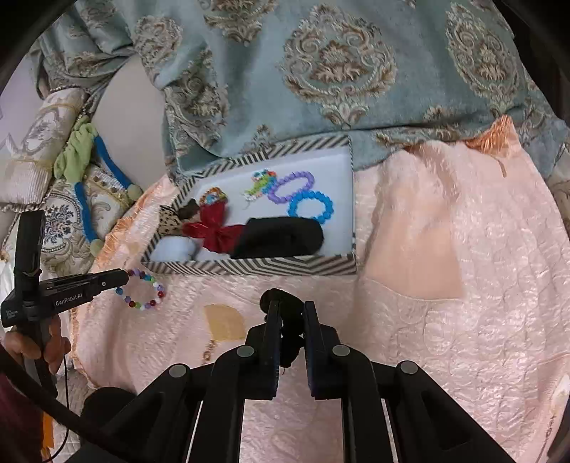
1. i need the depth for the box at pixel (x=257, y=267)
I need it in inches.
Approximately 9.0 in.
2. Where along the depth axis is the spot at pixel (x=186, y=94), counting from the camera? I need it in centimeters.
Looks like 36.2 cm.
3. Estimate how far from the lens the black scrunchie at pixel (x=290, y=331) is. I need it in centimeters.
11.9 cm, roughly.
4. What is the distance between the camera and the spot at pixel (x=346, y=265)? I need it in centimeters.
19.3 cm from the camera.
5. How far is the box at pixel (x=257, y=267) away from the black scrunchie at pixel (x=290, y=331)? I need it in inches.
About 4.7 in, straight-line.
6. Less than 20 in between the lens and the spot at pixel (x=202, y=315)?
Yes.
